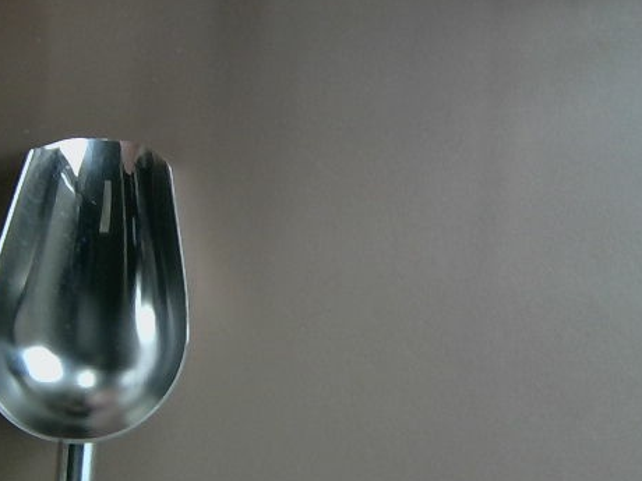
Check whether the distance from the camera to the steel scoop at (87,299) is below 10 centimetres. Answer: no
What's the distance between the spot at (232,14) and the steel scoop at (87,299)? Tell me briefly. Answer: approx 16.6 centimetres
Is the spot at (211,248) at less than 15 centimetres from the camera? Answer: no
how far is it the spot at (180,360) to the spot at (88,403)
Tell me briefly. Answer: That's roughly 4.7 centimetres.
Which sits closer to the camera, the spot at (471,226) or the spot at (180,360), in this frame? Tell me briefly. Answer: Closer: the spot at (180,360)
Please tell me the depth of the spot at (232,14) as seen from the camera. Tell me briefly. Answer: Looks like 34.1 centimetres.
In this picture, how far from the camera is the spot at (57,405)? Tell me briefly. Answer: Approximately 29.8 centimetres.
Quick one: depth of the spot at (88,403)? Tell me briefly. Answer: It's about 30.2 centimetres away.
